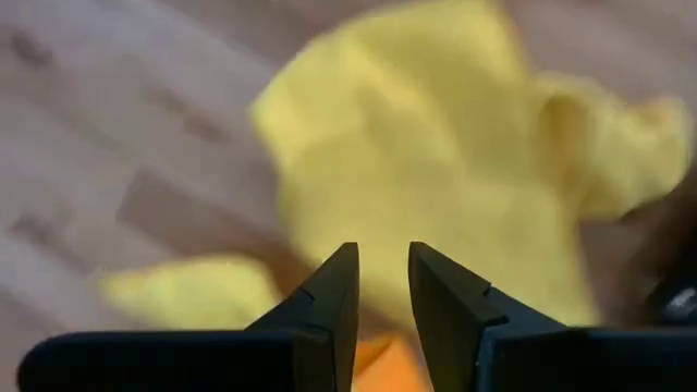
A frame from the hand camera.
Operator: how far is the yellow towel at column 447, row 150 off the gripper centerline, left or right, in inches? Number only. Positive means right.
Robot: +1.2
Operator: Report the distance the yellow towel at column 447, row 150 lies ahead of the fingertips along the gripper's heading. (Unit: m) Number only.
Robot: 0.064
